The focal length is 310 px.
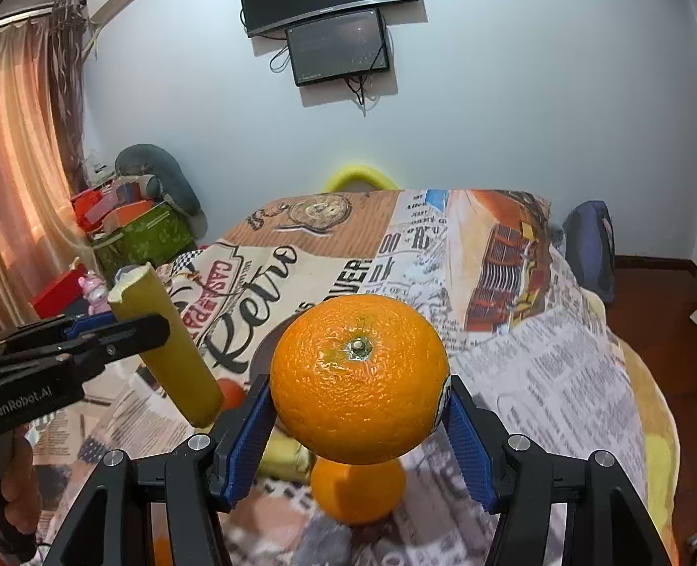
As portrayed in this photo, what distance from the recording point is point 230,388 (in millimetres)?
266

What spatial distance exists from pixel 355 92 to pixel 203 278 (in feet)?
3.453

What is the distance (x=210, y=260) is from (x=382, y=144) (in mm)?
982

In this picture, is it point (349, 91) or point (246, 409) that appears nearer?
point (246, 409)

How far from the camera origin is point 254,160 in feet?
4.547

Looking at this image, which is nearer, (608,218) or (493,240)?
(493,240)

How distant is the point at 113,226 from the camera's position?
1.195 metres

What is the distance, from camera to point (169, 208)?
4.817 ft

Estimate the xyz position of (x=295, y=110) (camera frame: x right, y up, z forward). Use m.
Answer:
(-0.237, 0.771, 1.222)

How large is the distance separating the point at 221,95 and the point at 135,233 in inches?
30.85

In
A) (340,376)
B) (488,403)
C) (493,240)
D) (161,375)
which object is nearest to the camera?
(340,376)

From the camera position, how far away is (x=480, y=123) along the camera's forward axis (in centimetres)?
109.4

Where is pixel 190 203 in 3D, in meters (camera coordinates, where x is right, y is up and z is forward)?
(-0.843, 0.441, 1.484)

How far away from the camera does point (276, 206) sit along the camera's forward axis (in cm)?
65.9

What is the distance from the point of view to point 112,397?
331mm

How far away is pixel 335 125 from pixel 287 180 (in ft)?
1.158

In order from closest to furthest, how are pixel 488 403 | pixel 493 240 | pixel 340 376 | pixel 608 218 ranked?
pixel 340 376 → pixel 488 403 → pixel 493 240 → pixel 608 218

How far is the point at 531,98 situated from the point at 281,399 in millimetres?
1428

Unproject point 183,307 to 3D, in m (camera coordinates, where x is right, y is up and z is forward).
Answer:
(-0.266, -0.035, 0.452)

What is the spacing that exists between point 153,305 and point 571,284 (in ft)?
1.632

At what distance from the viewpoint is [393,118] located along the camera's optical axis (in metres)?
1.171

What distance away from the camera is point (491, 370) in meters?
0.271

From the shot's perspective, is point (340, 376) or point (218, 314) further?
point (218, 314)
